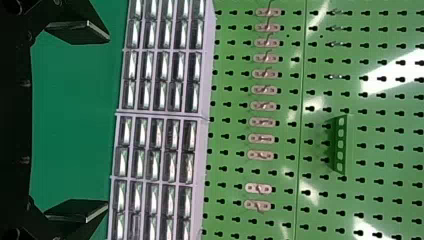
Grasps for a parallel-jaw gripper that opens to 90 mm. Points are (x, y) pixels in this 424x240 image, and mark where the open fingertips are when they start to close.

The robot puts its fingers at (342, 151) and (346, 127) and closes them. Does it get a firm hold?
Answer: No

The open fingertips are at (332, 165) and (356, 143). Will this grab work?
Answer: Yes

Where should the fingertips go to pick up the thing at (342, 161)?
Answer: [[331, 135], [357, 142]]

